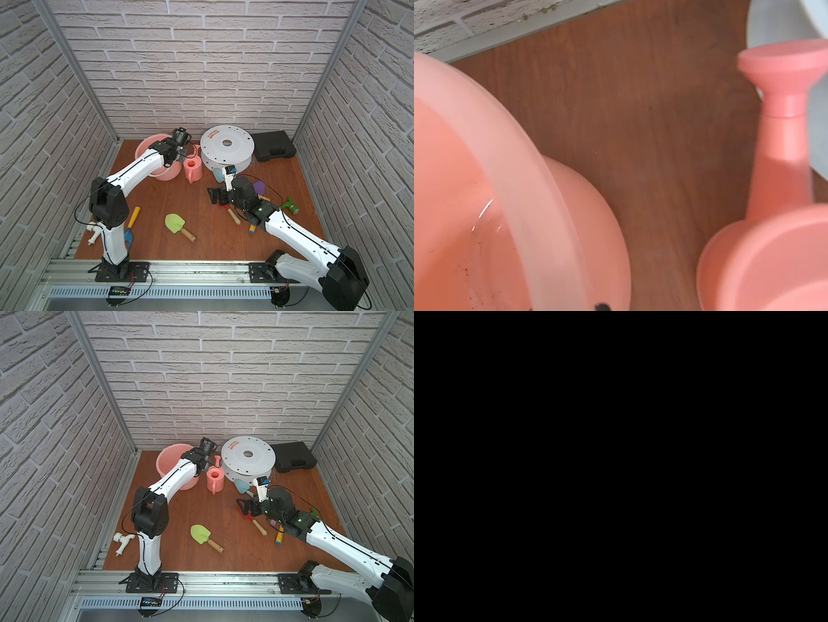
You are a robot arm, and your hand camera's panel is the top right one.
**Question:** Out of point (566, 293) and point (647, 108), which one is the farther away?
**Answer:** point (647, 108)

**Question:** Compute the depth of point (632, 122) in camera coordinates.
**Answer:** 11.5 inches

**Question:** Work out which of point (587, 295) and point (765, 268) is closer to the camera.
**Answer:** point (587, 295)

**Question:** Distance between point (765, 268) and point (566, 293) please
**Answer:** 4.1 inches

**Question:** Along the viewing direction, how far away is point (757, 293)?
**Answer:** 5.6 inches

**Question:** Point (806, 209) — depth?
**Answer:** 5.9 inches

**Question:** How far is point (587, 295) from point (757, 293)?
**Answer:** 3.9 inches

